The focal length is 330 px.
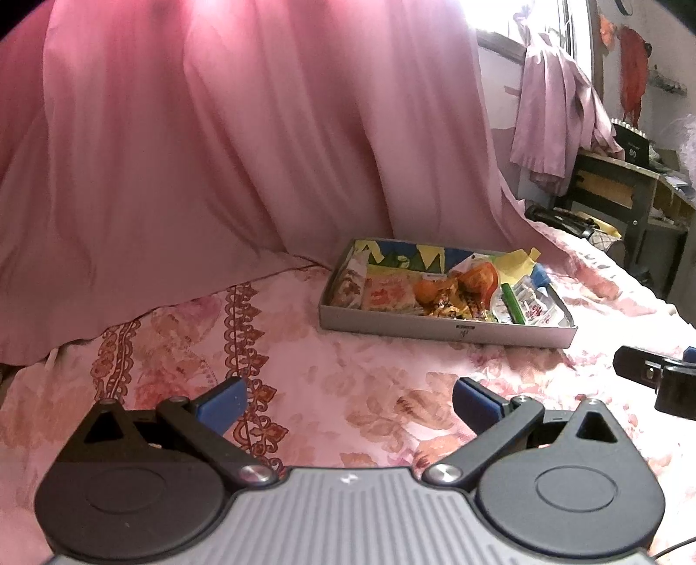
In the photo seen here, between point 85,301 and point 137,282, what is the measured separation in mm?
95

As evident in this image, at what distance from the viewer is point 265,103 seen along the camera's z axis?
1.446 feet

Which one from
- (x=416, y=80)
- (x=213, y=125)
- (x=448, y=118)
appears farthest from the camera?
(x=448, y=118)

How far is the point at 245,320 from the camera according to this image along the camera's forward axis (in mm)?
413

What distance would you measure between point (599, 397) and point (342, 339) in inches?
13.33

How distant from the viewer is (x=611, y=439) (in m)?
0.063

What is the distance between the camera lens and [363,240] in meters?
0.603

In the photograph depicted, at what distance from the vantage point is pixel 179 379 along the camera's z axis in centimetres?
30.6

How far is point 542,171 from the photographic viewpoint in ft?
2.499

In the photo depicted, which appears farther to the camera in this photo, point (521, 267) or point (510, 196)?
point (510, 196)

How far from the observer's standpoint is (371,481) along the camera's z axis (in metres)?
0.059

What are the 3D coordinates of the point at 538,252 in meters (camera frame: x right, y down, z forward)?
(0.355, -0.094, 0.532)

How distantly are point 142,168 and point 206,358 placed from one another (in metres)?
0.357

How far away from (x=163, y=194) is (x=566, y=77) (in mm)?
1092

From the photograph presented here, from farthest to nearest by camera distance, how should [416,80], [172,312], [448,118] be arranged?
[448,118]
[416,80]
[172,312]

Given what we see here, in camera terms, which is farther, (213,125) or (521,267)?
(521,267)

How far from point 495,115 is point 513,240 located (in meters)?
0.395

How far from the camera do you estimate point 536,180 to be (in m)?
0.834

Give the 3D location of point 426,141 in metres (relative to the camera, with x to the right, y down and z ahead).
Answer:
(0.149, -0.314, 0.562)

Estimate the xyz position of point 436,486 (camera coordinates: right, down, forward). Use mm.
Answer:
(18, 38, 57)

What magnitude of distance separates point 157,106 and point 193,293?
1.112 ft

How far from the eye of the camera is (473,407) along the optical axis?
4.53 inches

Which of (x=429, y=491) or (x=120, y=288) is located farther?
(x=120, y=288)
